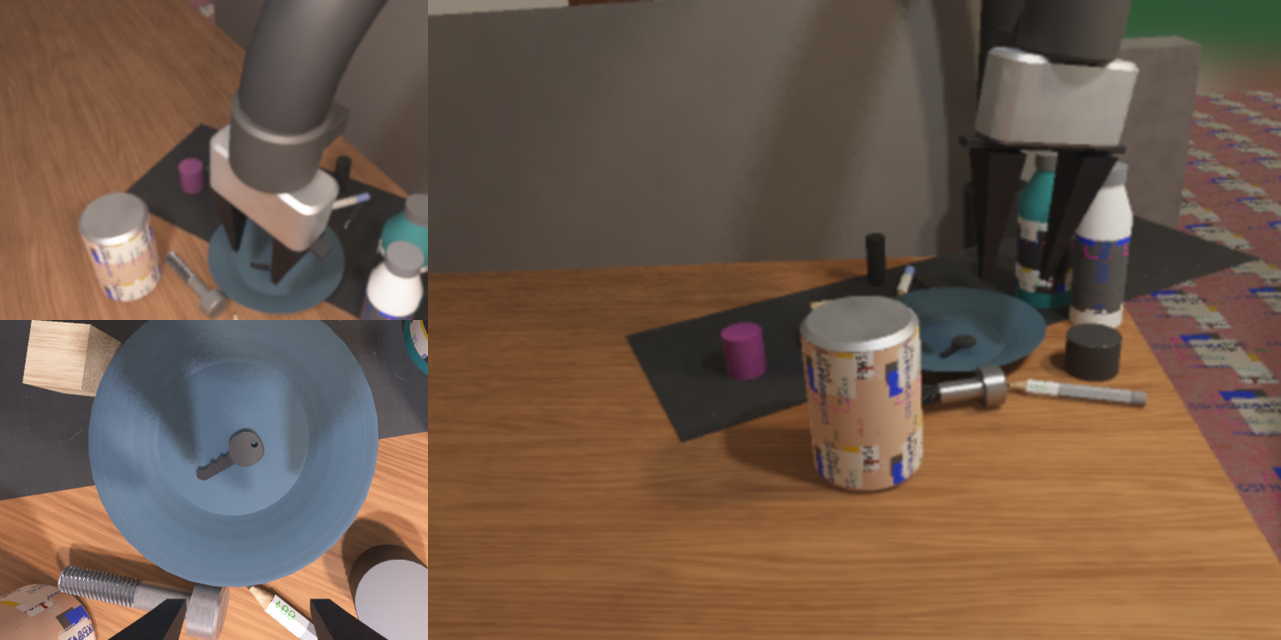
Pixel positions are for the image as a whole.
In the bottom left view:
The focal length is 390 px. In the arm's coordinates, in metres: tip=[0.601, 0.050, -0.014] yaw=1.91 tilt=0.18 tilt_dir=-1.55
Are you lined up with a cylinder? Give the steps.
Cylinder: at (398, 594)
Going straight down, the gripper lands at: (269, 557)
Gap right in the image ≈ 0.062 m
Gap up in the image ≈ -0.011 m
Image right, in the arm's axes = (cos(yaw), sin(yaw)) = (cos(1.91), sin(1.91)) = (-0.333, 0.943)
Image up, in the arm's axes = (-sin(yaw), cos(yaw)) = (-0.943, -0.333)
Move = gap right × image right + gap up × image up = 0.062 × (-0.333, 0.943) + (-0.011) × (-0.943, -0.333) = (-0.010, 0.062) m
Goal = tip + move = (0.601, 0.050) + (-0.010, 0.062) = (0.591, 0.112) m
Distance to move = √((-0.010)² + 0.062²) = 0.063 m
Lined up (within 0.02 m)? 0.063 ≥ 0.02, so no
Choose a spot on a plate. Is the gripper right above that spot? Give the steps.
Plate: at (193, 419)
Going straight down, the gripper lands at: (269, 557)
Gap right in the image ≈ -0.047 m
Gap up in the image ≈ 0.075 m
Image right, in the arm's axes = (cos(yaw), sin(yaw)) = (cos(1.91), sin(1.91)) = (-0.333, 0.943)
Image up, in the arm's axes = (-sin(yaw), cos(yaw)) = (-0.943, -0.333)
Move = gap right × image right + gap up × image up = -0.047 × (-0.333, 0.943) + 0.075 × (-0.943, -0.333) = (-0.055, -0.069) m
Goal = tip + move = (0.601, 0.050) + (-0.055, -0.069) = (0.546, -0.019) m
Distance to move = √((-0.055)² + (-0.069)²) = 0.088 m
Lined up (within 0.02 m)? 0.088 ≥ 0.02, so no
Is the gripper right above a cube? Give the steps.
Cube: at (67, 356)
Going straight down, the gripper lands at: (269, 557)
Gap right in the image ≈ -0.108 m
Gap up in the image ≈ 0.107 m
Image right, in the arm's axes = (cos(yaw), sin(yaw)) = (cos(1.91), sin(1.91)) = (-0.333, 0.943)
Image up, in the arm's axes = (-sin(yaw), cos(yaw)) = (-0.943, -0.333)
Move = gap right × image right + gap up × image up = -0.108 × (-0.333, 0.943) + 0.107 × (-0.943, -0.333) = (-0.065, -0.137) m
Goal = tip + move = (0.601, 0.050) + (-0.065, -0.137) = (0.536, -0.087) m
Distance to move = √((-0.065)² + (-0.137)²) = 0.152 m
Lined up (within 0.02 m)? 0.152 ≥ 0.02, so no
